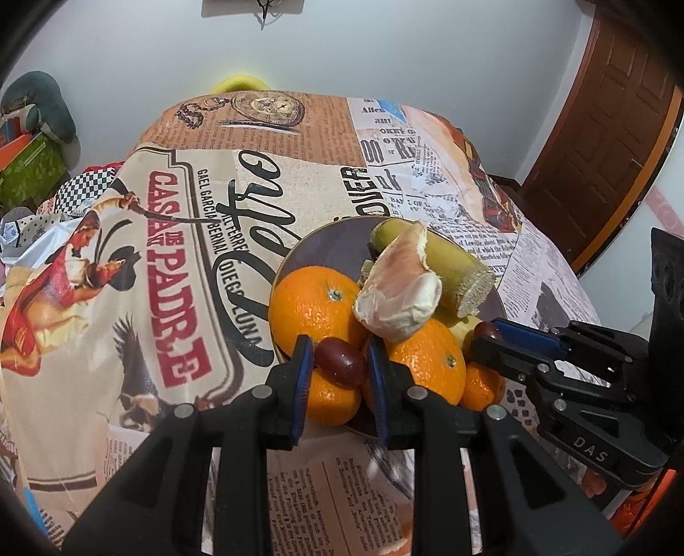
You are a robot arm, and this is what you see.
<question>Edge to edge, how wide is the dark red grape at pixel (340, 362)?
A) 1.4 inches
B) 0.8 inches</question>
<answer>B</answer>
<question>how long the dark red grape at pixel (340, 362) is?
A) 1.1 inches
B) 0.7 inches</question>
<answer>A</answer>
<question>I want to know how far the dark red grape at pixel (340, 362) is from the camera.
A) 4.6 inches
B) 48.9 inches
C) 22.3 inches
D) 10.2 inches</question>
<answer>A</answer>
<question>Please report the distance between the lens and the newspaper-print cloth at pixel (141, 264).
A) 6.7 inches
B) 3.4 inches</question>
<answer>A</answer>
